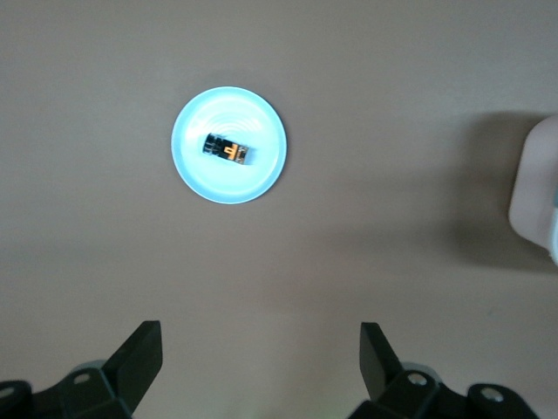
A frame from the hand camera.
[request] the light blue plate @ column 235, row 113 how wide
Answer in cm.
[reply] 18.7 centimetres.
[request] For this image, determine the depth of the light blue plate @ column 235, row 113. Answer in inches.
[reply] 21.4 inches.
